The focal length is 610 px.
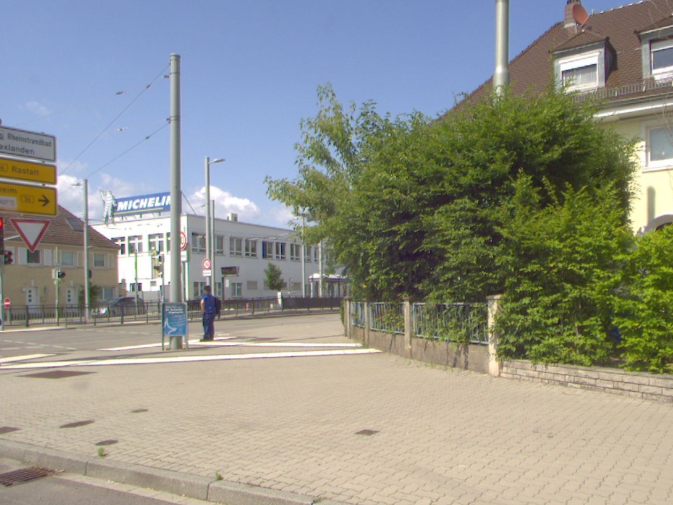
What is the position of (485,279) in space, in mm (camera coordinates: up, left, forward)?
(-410, -2398, 9564)

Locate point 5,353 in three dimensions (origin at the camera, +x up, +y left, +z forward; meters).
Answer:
(-2.61, 8.78, 16.82)

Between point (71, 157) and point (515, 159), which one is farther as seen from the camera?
point (71, 157)

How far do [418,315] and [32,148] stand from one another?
9.43 meters

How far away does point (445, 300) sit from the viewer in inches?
438

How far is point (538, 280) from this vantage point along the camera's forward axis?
10.5 metres

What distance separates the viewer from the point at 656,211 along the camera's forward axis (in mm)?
16168

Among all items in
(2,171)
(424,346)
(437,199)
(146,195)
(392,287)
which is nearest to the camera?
(437,199)

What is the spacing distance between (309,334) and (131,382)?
451 inches

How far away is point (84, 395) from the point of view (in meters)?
9.05

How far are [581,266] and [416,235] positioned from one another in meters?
4.23

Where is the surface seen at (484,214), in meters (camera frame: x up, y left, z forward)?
(0.58, -2.35, 9.48)

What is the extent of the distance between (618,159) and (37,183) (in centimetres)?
1339

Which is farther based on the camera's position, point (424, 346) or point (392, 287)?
point (392, 287)

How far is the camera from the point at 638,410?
6.40m

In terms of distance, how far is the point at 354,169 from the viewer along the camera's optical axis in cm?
1583

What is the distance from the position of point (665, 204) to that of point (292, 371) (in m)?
11.5

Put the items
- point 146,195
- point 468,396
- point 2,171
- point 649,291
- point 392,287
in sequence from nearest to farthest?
point 649,291, point 468,396, point 392,287, point 2,171, point 146,195

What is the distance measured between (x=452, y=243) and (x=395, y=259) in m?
2.63

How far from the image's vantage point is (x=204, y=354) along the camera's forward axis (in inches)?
585

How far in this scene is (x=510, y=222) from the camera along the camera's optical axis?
890 cm

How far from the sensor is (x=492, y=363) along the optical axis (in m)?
9.46

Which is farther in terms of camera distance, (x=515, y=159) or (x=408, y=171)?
(x=408, y=171)
